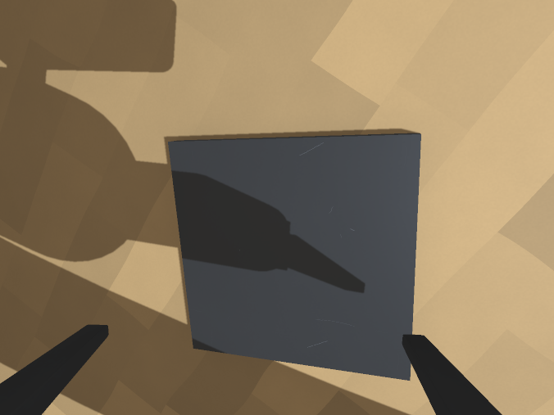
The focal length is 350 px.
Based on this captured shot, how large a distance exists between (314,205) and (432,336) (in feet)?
0.223

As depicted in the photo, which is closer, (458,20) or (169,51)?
(458,20)

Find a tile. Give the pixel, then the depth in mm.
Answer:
(301, 247), 132 mm

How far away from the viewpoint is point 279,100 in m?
0.127

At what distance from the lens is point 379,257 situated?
124 millimetres

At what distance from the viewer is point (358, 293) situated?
0.130 metres

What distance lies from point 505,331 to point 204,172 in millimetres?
124

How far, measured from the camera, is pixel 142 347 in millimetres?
178

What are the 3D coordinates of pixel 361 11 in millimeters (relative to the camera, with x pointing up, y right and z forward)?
(63, 27, 113)

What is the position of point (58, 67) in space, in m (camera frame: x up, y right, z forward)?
(0.060, -0.093, 0.151)

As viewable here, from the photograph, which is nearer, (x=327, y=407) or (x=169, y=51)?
(x=169, y=51)

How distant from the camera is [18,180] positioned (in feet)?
0.570

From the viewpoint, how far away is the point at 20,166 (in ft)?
0.561

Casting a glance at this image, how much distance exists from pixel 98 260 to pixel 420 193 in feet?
0.484

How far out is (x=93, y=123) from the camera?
0.153m

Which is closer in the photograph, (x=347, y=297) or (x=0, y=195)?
(x=347, y=297)

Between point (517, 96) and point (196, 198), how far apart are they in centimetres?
11.4

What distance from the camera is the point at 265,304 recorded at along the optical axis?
14.3cm
